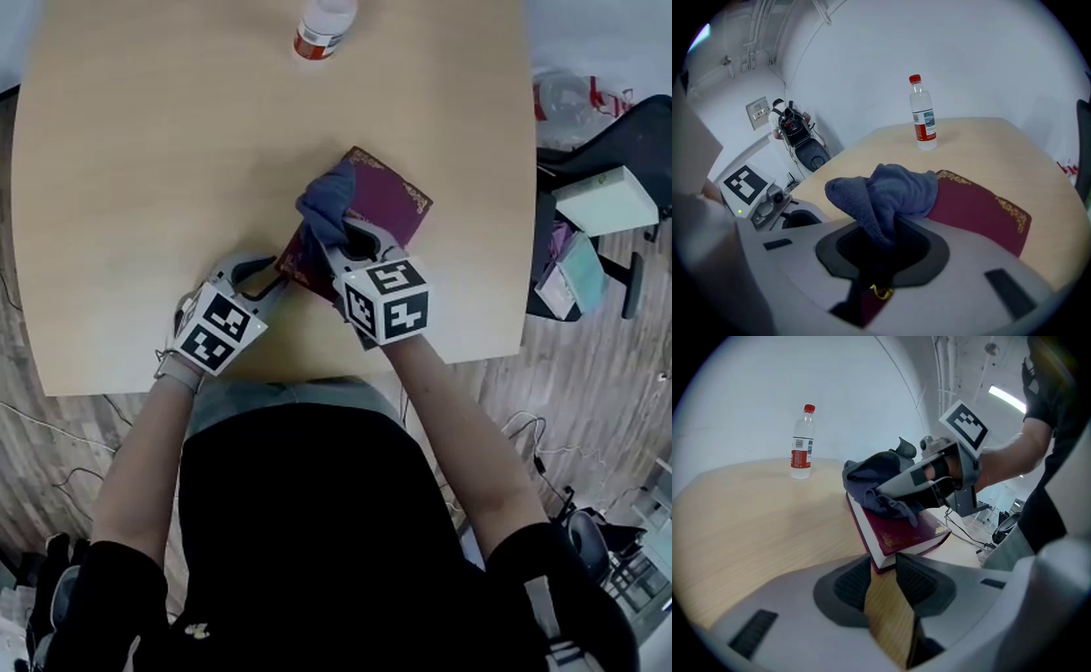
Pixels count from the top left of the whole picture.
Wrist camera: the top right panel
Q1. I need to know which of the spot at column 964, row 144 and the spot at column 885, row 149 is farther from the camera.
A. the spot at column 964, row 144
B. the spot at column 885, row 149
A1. B. the spot at column 885, row 149

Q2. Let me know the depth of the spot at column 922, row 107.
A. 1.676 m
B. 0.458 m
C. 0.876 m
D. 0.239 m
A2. D. 0.239 m

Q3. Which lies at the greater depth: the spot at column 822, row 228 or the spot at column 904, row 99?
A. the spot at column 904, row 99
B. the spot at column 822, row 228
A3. A. the spot at column 904, row 99

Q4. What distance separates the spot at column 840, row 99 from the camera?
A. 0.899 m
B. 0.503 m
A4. A. 0.899 m

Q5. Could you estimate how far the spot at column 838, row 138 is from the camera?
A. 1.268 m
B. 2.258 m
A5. A. 1.268 m

